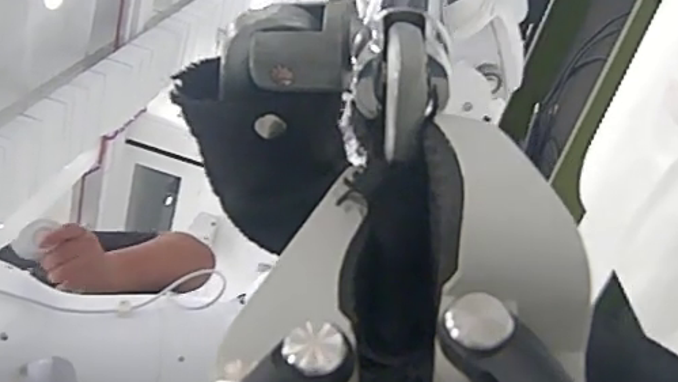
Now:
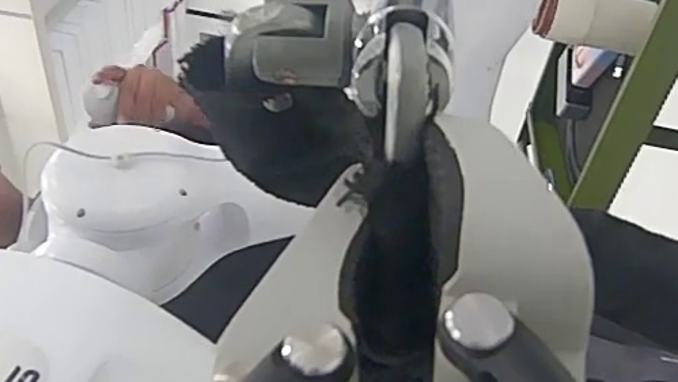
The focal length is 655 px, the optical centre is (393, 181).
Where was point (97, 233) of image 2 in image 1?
out of view
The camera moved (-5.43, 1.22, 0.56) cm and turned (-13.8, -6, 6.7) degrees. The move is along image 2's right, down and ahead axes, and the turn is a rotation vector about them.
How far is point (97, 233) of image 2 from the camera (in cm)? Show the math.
In image 1: out of view, so can't triangulate
Depth by eye ≈ 45.3 cm
